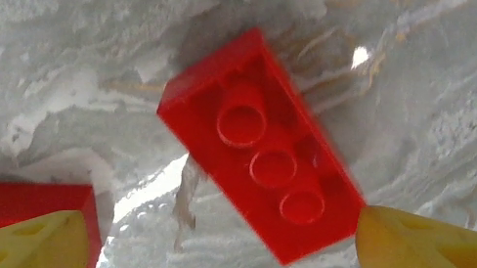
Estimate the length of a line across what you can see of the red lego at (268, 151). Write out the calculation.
True size ≈ 3.2 cm
Edge pixels: (217, 184), (316, 122)
Size in the image = √((316 − 217)² + (184 − 122)²) = 117 px
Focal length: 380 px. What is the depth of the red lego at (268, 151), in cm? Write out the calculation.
Distance = focal length × true size / size in the image = 380 × 3.2 / 117 = 10.4 cm
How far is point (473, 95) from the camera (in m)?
0.117
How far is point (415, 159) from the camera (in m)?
0.127
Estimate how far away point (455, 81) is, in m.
0.115
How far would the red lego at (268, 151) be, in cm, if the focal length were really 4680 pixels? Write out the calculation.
Distance = focal length × true size / size in the image = 4680 × 3.2 / 117 = 128.0 cm
